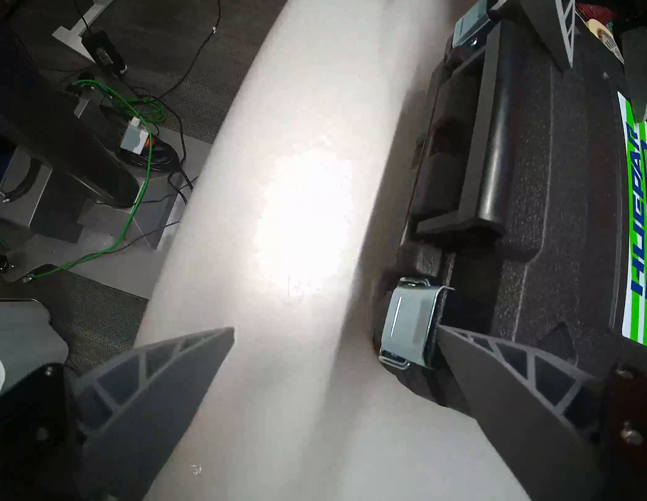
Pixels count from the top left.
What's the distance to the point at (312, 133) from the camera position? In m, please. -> It's about 0.213 meters away.
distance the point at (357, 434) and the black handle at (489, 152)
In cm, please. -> Best guess: 18.4 centimeters.
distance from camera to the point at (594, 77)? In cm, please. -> It's 13.8 centimeters away.
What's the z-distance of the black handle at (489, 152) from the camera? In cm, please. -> Somewhere near 11.4 centimeters.
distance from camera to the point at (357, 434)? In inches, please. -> I'd estimate 7.5 inches.
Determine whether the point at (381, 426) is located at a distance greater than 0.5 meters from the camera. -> no
